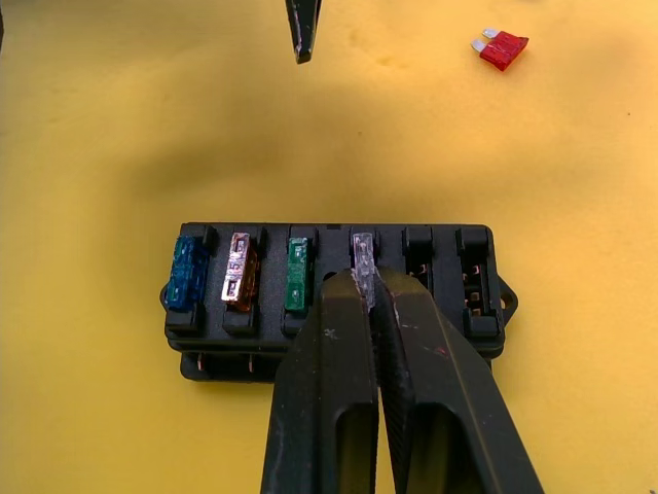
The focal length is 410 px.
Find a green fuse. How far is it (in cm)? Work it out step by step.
Pixel: (298, 283)
Edges: (296, 311), (300, 238)
Apparent size = sqrt((300 - 296)^2 + (311 - 238)^2) = 73 px
Actual size: about 2.2 cm
Depth = focal length * actual size / apparent size = 410 * 2.2 / 73 = 12.4 cm
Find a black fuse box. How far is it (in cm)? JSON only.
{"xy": [224, 344], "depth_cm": 11.6}
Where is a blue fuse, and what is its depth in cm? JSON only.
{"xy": [186, 287], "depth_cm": 11.6}
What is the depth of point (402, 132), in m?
0.16
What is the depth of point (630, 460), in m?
0.12
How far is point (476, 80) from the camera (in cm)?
17.2
